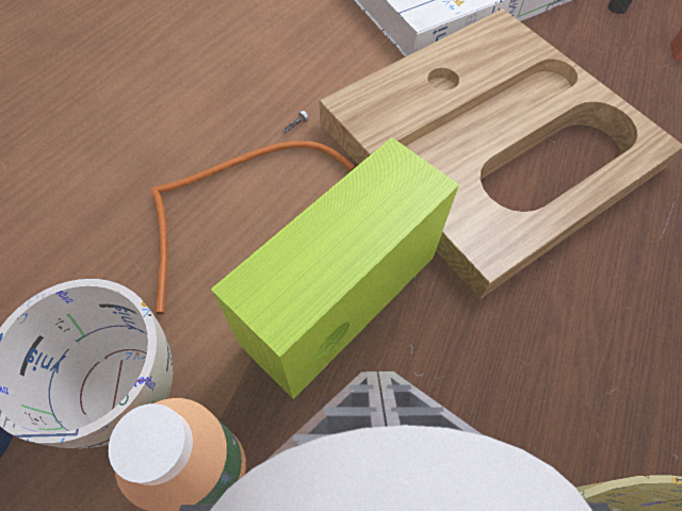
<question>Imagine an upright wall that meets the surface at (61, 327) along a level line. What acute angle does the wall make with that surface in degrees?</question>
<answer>7°</answer>
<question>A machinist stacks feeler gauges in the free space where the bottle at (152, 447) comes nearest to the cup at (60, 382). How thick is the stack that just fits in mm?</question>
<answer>5 mm</answer>
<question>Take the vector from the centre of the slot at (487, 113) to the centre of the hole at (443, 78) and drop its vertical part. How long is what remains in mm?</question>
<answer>48 mm</answer>
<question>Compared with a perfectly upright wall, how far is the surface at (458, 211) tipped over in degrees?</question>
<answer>90°</answer>
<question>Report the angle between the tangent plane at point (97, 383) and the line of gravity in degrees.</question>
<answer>90°</answer>
